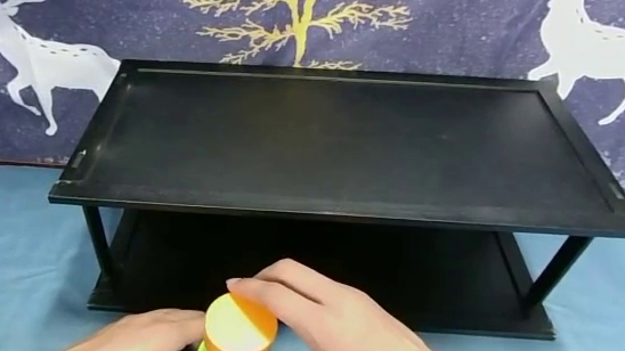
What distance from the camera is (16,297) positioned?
0.532 metres

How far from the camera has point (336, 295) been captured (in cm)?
37.4

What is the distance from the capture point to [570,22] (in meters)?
0.566

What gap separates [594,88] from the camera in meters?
0.620

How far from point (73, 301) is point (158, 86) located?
259mm

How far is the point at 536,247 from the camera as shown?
2.104ft

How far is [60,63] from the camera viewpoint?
0.572 m

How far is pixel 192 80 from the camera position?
1.800 ft

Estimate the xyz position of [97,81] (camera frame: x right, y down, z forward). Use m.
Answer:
(-0.248, -0.120, 0.591)

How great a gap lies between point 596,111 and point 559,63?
0.088 metres

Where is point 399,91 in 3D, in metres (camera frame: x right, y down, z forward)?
(0.093, -0.101, 0.579)

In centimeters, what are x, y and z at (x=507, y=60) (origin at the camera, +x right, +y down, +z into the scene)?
(20.9, -14.0, 59.0)

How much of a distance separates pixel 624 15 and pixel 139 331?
568 mm

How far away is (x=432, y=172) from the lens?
0.471m

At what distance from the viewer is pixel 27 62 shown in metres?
0.570

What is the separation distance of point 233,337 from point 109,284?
22.0 cm

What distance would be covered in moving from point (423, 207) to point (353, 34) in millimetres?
220
